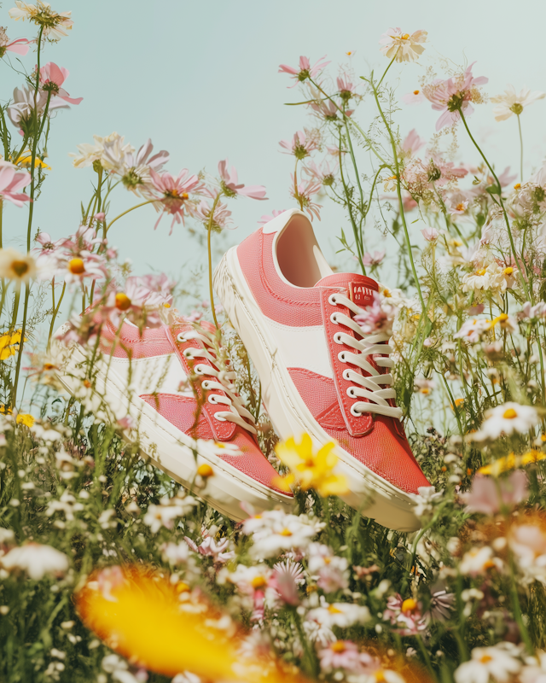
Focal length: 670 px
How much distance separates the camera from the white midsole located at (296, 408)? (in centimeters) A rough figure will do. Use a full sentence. The camera is separated from the white midsole located at (296, 408) by 56 centimeters.
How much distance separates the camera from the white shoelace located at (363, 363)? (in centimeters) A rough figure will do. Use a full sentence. The camera is separated from the white shoelace located at (363, 363) by 56 centimeters.
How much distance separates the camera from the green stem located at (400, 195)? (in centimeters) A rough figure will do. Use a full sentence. The camera is separated from the green stem located at (400, 195) by 61 centimeters.
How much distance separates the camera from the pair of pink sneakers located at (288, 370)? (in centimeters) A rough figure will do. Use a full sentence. The camera is separated from the pair of pink sneakers located at (288, 370) by 58 centimeters.
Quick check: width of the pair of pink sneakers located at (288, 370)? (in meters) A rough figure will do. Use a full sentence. The true width of the pair of pink sneakers located at (288, 370) is 0.26 meters.
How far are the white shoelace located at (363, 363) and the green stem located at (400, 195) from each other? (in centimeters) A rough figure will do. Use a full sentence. Measured point to point, the white shoelace located at (363, 363) and the green stem located at (400, 195) are 17 centimeters apart.
